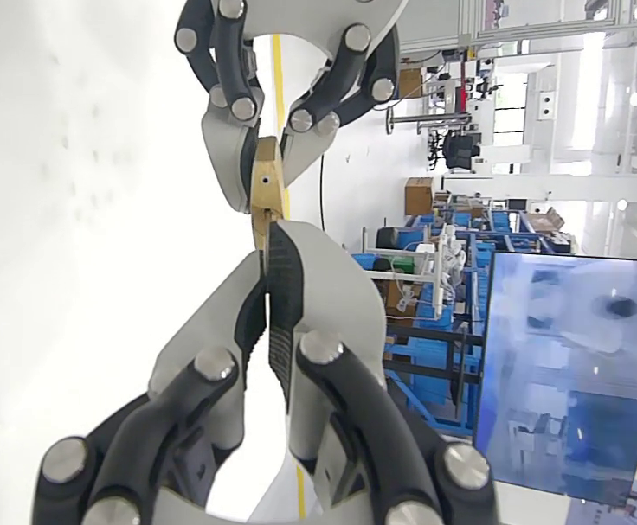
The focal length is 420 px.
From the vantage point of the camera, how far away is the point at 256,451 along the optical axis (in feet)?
1.68

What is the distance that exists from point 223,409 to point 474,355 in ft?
7.59

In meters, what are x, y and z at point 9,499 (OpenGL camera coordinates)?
(-0.181, -0.143, -0.215)

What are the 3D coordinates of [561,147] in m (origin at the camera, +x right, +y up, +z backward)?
(3.250, 1.525, -5.964)

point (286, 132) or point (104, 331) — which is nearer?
point (286, 132)

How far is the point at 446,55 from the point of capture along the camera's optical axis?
10.073 feet

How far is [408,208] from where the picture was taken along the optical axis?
5.50m

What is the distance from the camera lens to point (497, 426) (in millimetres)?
2259

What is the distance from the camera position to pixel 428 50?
2803mm

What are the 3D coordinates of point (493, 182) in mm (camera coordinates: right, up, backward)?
(2311, 1027, -5800)

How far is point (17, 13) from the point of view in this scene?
19.6 centimetres

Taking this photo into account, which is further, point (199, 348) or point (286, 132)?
point (286, 132)

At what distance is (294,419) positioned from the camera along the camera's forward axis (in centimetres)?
9.3

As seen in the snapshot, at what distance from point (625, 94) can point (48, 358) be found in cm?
703.2

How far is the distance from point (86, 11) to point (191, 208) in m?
0.17

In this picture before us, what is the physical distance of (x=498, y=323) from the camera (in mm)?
2109

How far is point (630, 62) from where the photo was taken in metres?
5.46

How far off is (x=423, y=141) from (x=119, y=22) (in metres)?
6.34

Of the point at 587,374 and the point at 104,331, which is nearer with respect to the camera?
the point at 104,331

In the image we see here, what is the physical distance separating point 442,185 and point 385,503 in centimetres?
634.4

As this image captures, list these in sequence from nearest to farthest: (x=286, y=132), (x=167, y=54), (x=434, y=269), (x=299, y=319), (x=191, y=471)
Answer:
(x=191, y=471)
(x=299, y=319)
(x=286, y=132)
(x=167, y=54)
(x=434, y=269)

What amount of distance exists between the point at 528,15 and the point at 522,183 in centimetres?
309.6

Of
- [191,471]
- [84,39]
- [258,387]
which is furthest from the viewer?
[258,387]
